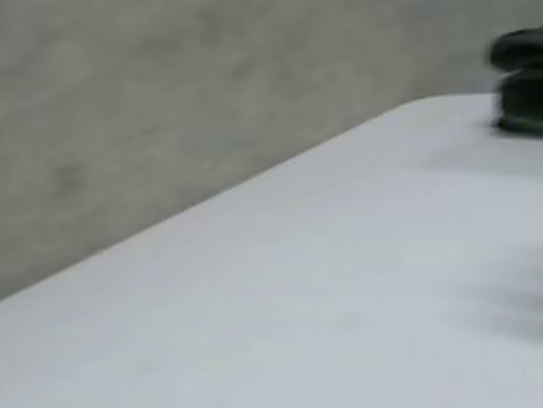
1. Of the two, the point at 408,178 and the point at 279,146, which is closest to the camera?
The point at 408,178
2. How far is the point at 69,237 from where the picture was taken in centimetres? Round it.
72 cm
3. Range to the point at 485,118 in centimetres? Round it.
77 cm
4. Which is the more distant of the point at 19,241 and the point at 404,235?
The point at 19,241
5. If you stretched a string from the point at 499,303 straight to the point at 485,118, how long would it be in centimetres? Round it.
39 cm
